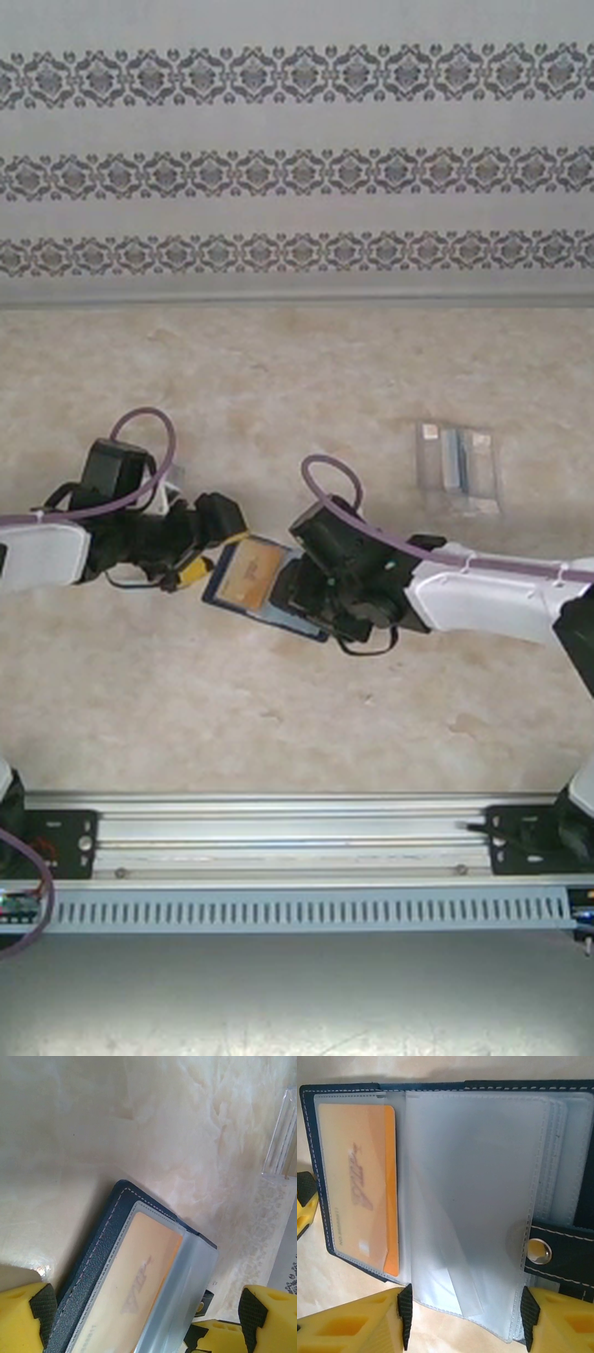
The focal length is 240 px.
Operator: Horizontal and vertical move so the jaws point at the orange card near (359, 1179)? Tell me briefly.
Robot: 5.4 centimetres left and 3.1 centimetres up.
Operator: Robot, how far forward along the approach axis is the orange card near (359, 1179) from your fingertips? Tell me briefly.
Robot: Roughly 5.0 centimetres ahead of the tips.
